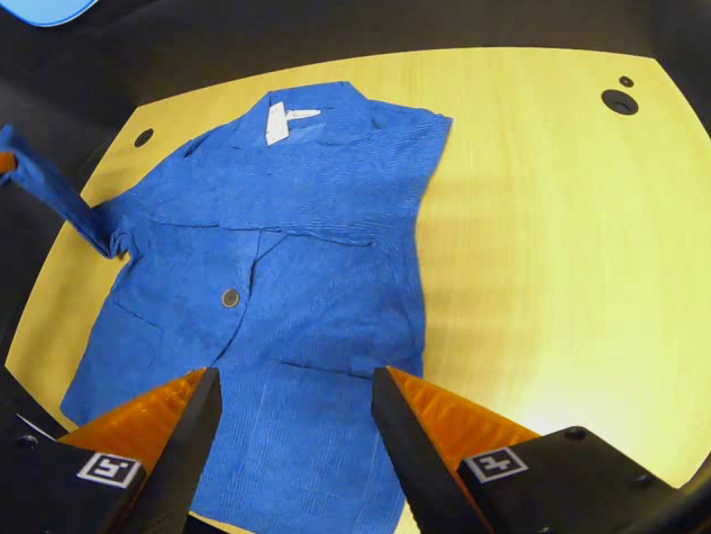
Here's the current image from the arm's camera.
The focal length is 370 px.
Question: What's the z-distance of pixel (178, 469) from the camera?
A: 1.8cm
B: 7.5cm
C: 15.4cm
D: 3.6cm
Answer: B

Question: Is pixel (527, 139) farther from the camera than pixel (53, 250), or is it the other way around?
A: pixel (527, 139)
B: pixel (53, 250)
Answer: B

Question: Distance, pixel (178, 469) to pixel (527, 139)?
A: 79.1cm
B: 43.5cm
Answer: B

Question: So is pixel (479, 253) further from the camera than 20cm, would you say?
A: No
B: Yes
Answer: B

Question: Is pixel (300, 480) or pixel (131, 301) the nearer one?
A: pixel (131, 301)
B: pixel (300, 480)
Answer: B

